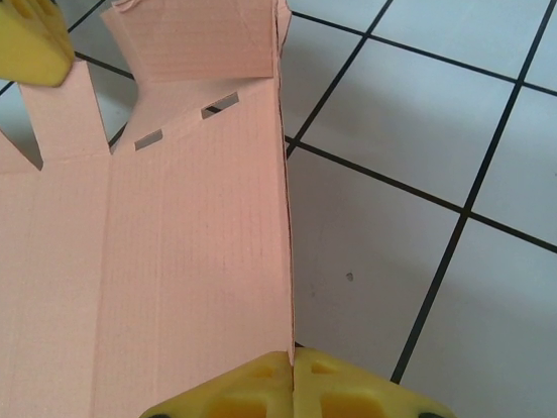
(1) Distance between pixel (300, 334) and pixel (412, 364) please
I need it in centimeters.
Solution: ~5.0cm
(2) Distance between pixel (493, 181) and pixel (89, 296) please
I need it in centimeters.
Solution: ~20.4cm
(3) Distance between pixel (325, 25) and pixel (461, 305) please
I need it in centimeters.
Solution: ~20.4cm
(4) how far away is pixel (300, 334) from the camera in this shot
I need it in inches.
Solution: ~7.1in
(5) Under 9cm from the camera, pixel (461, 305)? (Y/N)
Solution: N
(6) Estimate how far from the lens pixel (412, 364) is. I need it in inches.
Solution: ~6.7in
